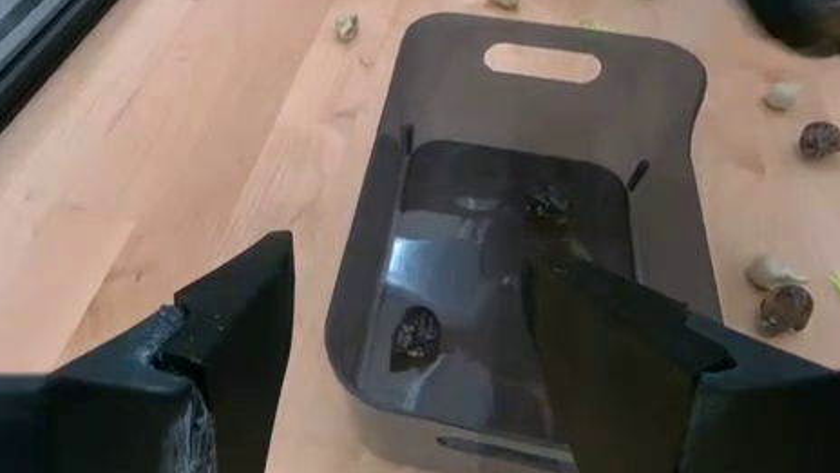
### A crop window starts centred on the image; to move it farther from the dark brown trinket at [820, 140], should it slide left or right?
left

### Where should a text box go to avoid covering the dark brown trinket, left or right?
left

